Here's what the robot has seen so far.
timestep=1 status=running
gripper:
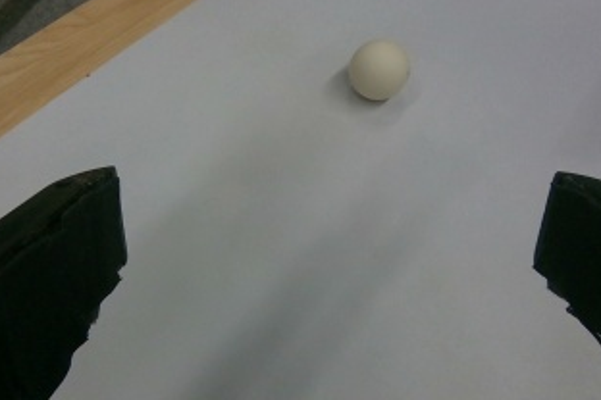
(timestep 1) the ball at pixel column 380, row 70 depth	10.6 inches.
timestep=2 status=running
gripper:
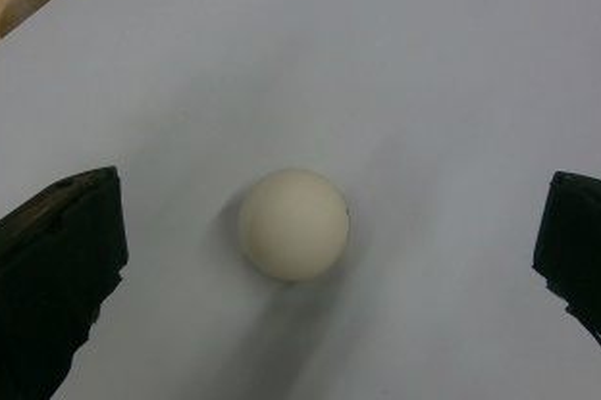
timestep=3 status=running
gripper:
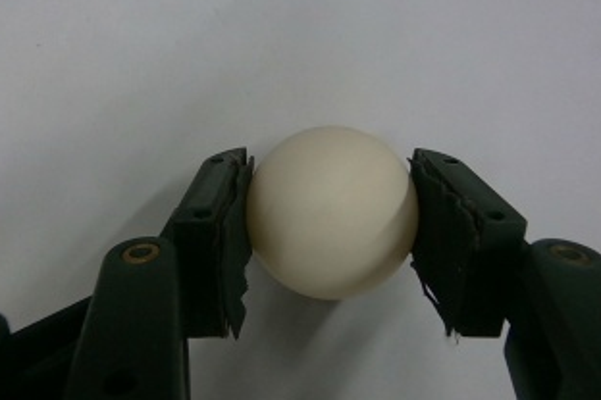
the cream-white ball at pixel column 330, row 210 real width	1.3 inches.
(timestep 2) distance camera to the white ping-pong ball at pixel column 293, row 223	5.4 inches.
